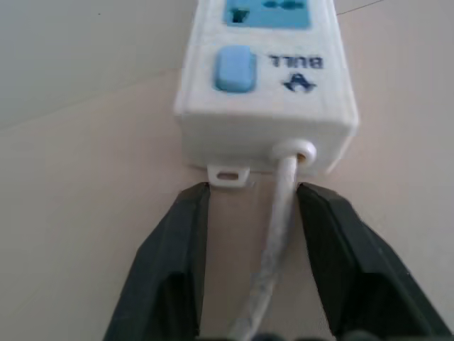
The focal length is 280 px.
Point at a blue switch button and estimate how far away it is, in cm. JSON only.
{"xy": [235, 68], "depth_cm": 8.6}
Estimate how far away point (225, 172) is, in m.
0.102
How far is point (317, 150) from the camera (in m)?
0.090
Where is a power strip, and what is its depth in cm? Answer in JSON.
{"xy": [266, 85], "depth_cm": 8.5}
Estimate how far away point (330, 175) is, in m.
0.106
